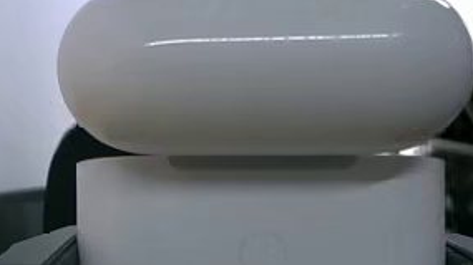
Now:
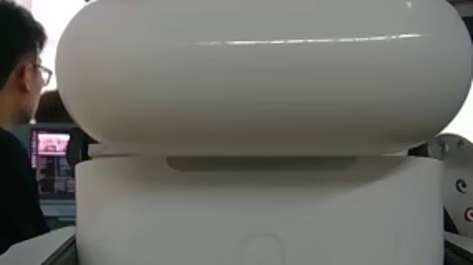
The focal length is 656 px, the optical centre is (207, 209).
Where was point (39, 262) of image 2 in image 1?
on the gripper
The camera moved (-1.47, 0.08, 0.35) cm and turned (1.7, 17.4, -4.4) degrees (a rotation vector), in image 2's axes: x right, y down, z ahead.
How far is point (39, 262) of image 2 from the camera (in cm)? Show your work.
Match in image 1: it moves with the camera, so can't triangulate
Depth by eye ~ 8.1 cm
